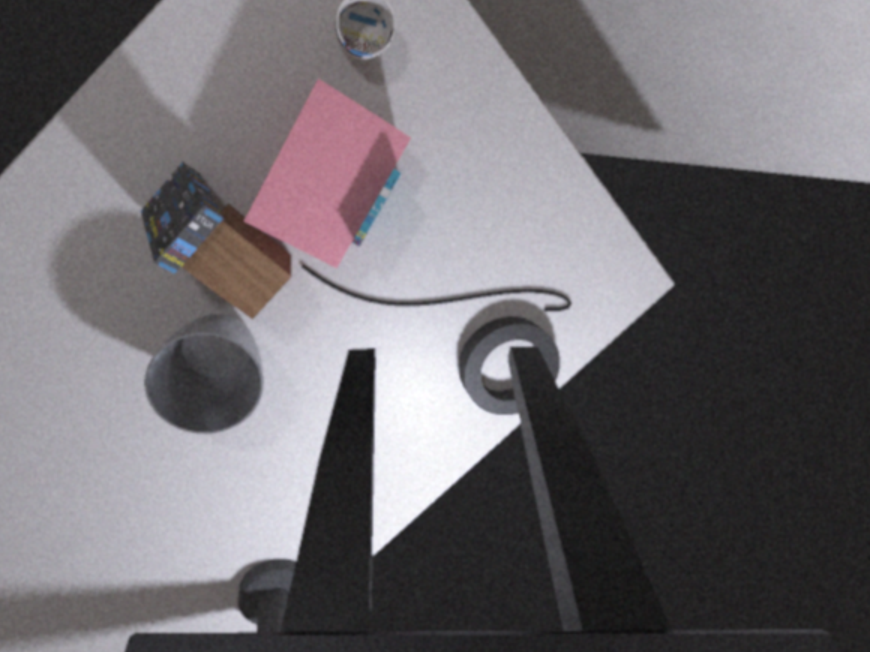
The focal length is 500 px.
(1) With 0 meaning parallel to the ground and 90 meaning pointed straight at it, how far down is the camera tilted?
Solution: approx. 62°
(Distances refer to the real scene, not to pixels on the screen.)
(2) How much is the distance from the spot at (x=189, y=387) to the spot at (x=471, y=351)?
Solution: approx. 29.5 cm
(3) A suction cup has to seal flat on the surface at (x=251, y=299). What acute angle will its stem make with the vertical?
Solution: approx. 0°
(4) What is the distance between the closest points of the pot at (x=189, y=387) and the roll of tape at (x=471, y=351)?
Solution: approx. 21.8 cm
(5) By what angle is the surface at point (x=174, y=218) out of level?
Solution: approx. 64°
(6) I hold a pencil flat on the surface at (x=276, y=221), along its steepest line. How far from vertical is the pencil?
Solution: approx. 90°
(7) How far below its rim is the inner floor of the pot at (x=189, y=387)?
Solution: approx. 7.8 cm
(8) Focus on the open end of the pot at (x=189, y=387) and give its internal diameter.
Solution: approx. 9.6 cm
